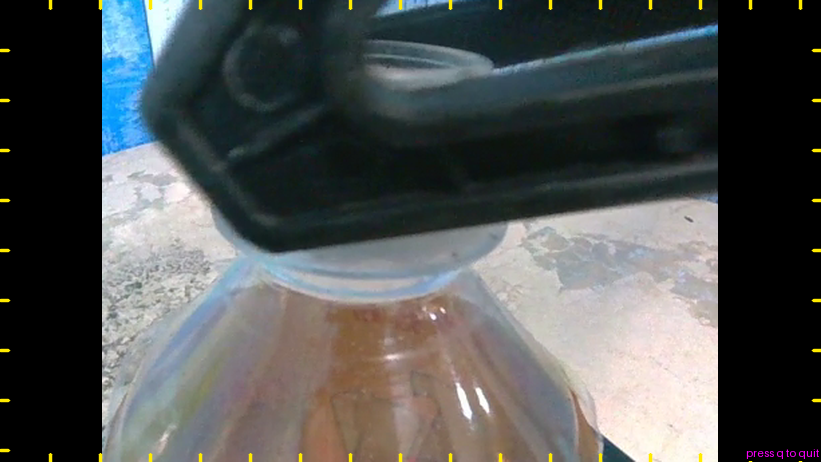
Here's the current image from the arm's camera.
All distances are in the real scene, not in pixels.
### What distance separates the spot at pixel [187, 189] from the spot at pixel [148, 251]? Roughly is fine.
4 inches

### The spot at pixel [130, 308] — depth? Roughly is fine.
12 inches

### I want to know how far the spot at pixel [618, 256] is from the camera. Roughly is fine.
16 inches

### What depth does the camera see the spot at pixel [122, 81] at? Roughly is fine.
21 inches

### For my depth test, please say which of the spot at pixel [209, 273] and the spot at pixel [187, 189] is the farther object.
The spot at pixel [187, 189]

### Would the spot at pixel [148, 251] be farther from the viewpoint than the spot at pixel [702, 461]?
Yes

